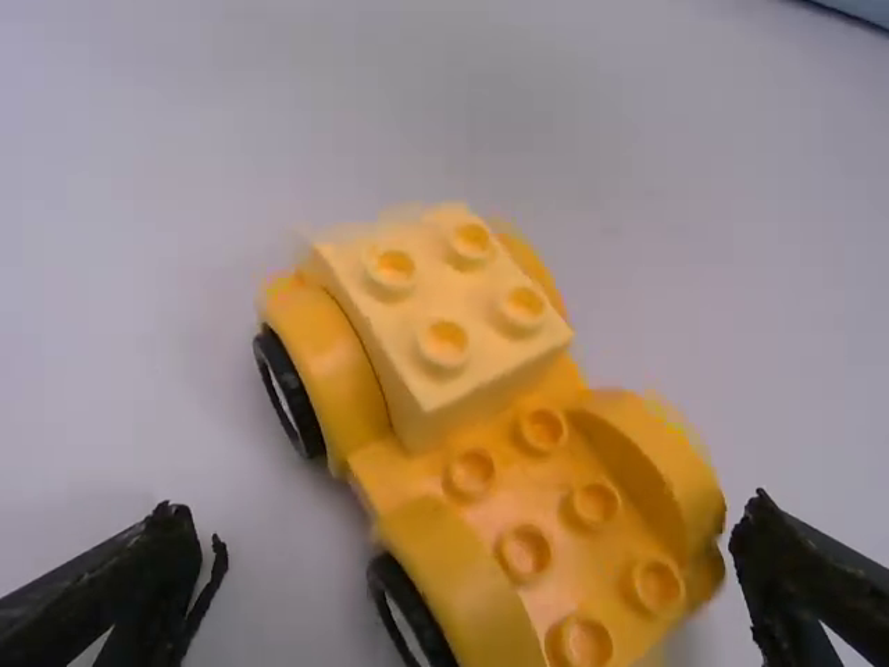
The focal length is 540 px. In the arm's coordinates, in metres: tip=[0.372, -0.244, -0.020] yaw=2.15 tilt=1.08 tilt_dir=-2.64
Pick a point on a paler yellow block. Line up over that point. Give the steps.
Paler yellow block: at (438, 327)
Going straight down, the gripper lands at: (459, 535)
Gap right in the image: about -0.007 m
Gap up in the image: about 0.028 m
Image right, in the arm's axes = (cos(yaw), sin(yaw)) = (cos(2.15), sin(2.15)) = (-0.547, 0.837)
Image up, in the arm's axes = (-sin(yaw), cos(yaw)) = (-0.837, -0.547)
Move = gap right * image right + gap up * image up = -0.007 * (-0.547, 0.837) + 0.028 * (-0.837, -0.547) = (-0.020, -0.021) m
Goal = tip + move = (0.372, -0.244) + (-0.020, -0.021) = (0.352, -0.265) m
Distance to move = sqrt((-0.020)^2 + (-0.021)^2) = 0.029 m
Already lined up (within 0.02 m)? 0.029 >= 0.02, so no
